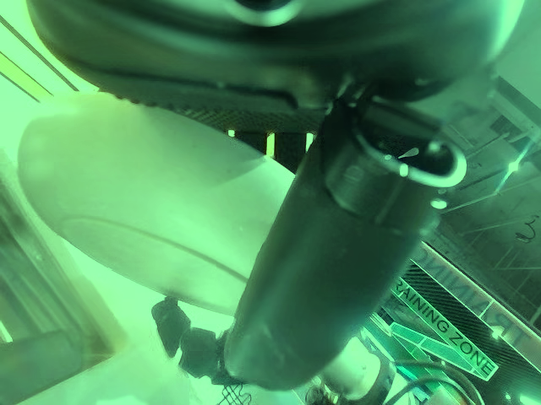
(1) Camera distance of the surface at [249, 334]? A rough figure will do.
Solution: Roughly 77 millimeters
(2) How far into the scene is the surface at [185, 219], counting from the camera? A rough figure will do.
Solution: Roughly 81 millimeters
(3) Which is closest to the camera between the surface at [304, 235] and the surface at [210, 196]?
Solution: The surface at [304, 235]
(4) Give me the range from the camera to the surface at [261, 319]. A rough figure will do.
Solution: Roughly 72 millimeters
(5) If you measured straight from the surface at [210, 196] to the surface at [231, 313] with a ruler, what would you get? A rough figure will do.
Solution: Roughly 78 millimeters
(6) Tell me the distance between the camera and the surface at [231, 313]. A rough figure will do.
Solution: Roughly 134 millimeters
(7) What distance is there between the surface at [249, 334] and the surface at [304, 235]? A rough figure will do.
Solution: Roughly 40 millimeters
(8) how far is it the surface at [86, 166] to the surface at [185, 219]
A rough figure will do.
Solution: Roughly 38 millimeters
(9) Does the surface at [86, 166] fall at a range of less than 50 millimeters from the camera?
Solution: No
